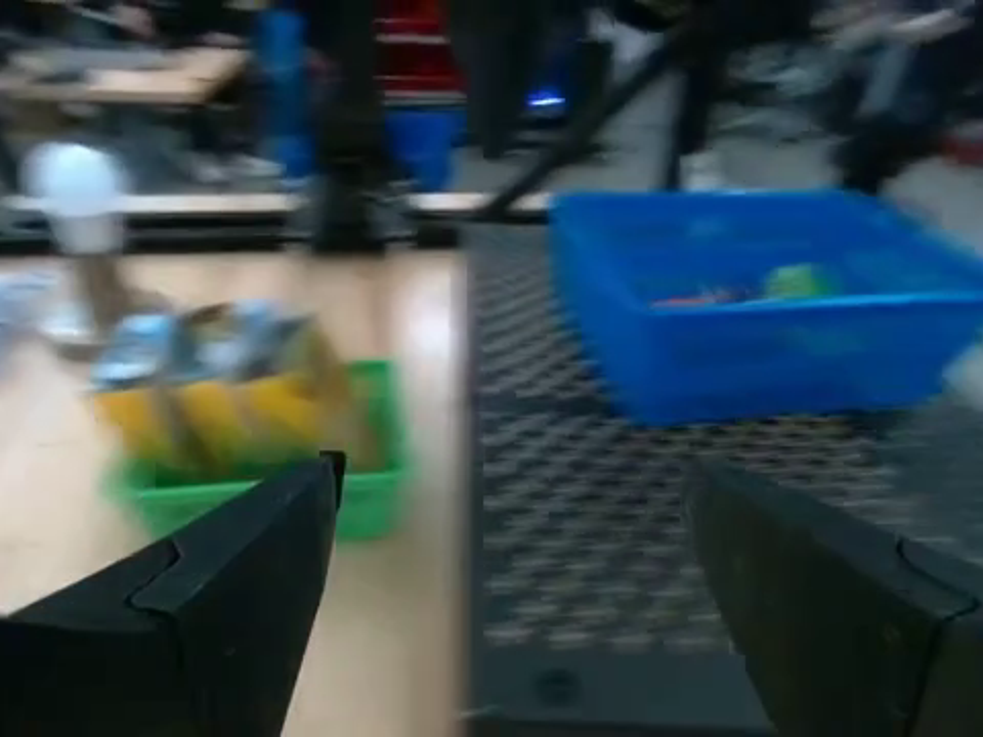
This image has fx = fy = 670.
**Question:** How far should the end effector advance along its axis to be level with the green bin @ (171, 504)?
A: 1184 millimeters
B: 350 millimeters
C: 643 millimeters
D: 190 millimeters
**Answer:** D

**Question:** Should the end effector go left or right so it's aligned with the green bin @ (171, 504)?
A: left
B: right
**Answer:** A

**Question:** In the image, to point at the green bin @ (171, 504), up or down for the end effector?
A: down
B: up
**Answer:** A

